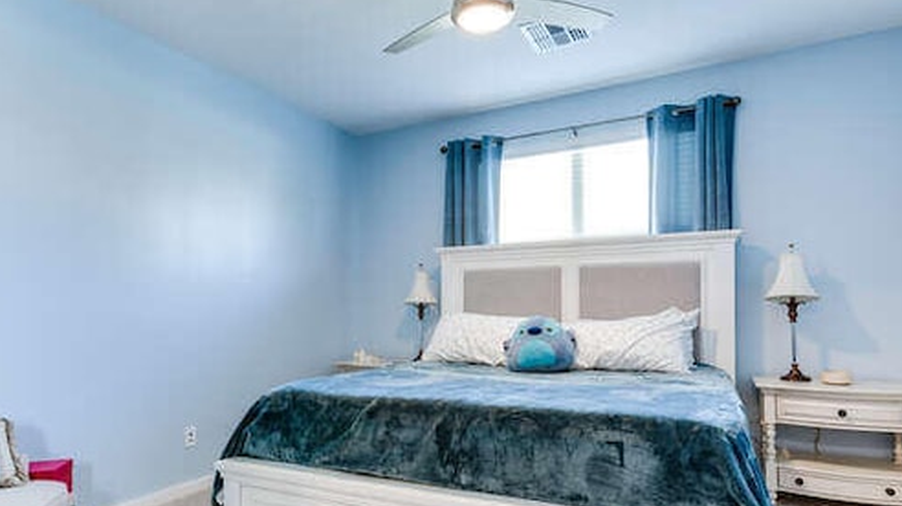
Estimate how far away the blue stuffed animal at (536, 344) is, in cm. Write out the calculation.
Edges: (504, 345), (576, 345)
Real size ≈ 38.3 cm
Apparent size = 576 - 504 = 72 px
Focal length ≈ 560 px
Distance = focal length · real size / apparent size = 560 · 38.3 / 72 = 297.9 cm
